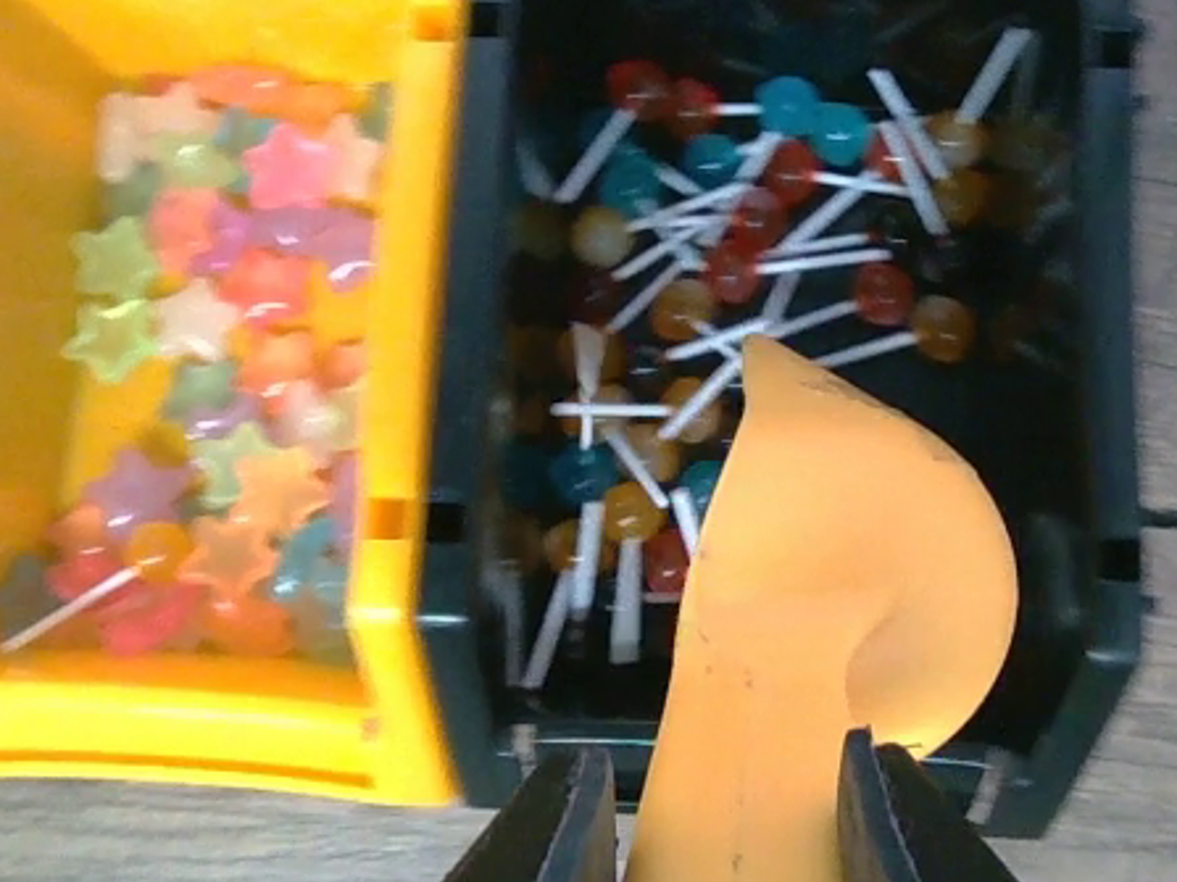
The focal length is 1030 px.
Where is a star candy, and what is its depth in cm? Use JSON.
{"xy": [193, 319], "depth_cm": 23.3}
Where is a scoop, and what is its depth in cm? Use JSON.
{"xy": [849, 604], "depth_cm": 12.5}
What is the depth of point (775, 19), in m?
0.217
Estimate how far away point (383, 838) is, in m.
0.240
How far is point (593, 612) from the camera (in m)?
0.228
